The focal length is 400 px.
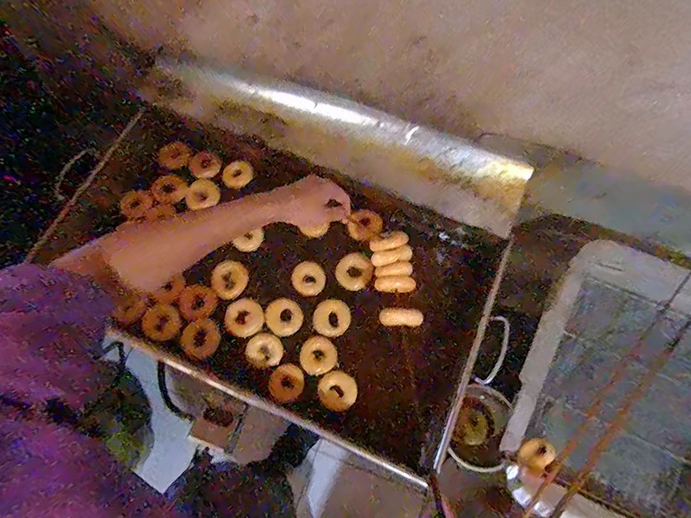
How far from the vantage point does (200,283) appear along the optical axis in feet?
2.746

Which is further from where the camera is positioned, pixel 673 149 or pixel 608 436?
pixel 608 436

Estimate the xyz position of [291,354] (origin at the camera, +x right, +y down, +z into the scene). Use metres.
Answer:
(-0.108, 0.192, 0.807)

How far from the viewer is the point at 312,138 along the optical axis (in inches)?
34.88

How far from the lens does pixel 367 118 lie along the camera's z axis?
817 mm

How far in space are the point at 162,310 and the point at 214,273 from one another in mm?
123

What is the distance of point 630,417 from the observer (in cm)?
76.7

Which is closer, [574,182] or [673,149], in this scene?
[673,149]

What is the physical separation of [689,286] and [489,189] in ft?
1.279

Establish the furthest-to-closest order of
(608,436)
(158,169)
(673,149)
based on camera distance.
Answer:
(158,169), (608,436), (673,149)

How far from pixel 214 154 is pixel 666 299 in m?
0.970

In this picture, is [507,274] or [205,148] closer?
[507,274]

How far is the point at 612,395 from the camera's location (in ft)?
2.547

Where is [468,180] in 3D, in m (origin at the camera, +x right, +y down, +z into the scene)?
(0.249, -0.158, 0.810)

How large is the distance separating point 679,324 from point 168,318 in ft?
3.222

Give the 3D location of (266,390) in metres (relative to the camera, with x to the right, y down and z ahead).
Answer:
(-0.153, 0.255, 0.784)

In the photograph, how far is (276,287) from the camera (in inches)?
33.68

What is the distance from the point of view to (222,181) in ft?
3.099

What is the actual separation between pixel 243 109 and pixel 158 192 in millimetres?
274

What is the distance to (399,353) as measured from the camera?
2.658 feet

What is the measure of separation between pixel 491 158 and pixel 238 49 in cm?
53.4

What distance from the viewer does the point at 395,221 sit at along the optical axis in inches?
35.05

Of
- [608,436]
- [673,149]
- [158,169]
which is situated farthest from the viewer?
[158,169]
